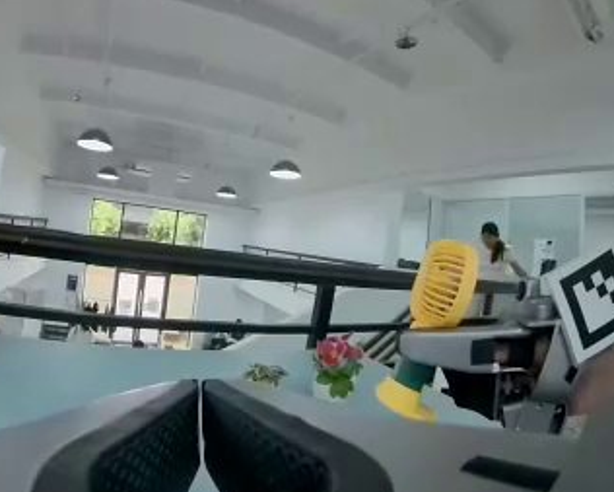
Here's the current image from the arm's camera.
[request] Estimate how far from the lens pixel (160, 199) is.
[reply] 572.8 cm.
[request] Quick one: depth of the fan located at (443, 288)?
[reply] 26.1 cm.
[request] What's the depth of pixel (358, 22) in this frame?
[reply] 299.6 cm.
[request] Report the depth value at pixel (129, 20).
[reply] 253.7 cm.
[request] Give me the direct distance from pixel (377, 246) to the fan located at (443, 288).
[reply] 474.7 cm.
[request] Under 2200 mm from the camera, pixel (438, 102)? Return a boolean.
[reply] False
